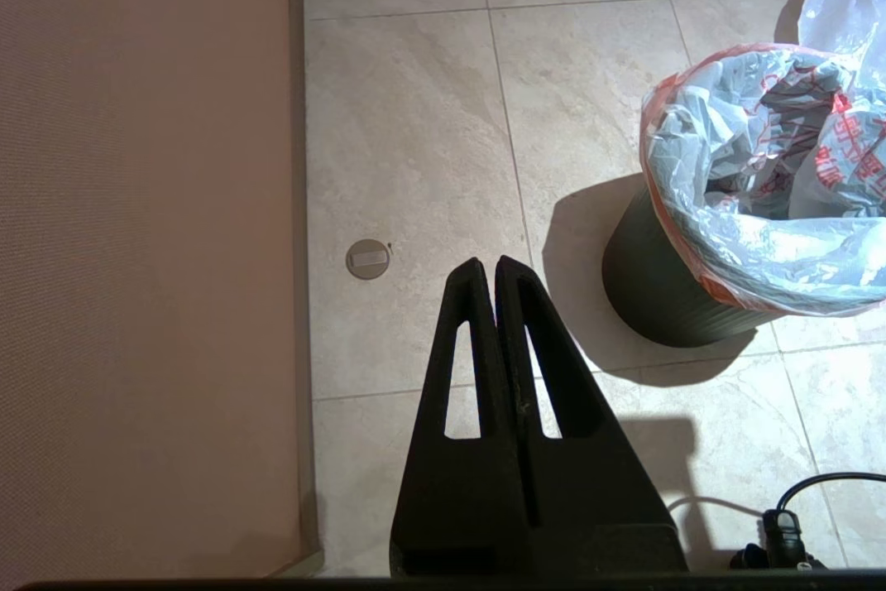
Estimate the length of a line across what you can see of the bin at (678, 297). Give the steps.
True size ≈ 17.6 cm
Edges: (612, 234), (722, 339)
Size in the image = √((722 - 612)² + (339 - 234)²) = 152 px
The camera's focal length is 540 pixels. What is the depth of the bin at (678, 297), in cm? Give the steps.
Depth = focal length × true size / size in the image = 540 × 17.6 / 152 = 62.5 cm
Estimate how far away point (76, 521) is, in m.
0.258
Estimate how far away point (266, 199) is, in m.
0.577
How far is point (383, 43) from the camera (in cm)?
88.0
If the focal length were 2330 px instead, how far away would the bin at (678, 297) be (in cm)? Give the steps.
Depth = focal length × true size / size in the image = 2330 × 17.6 / 152 = 269.8 cm
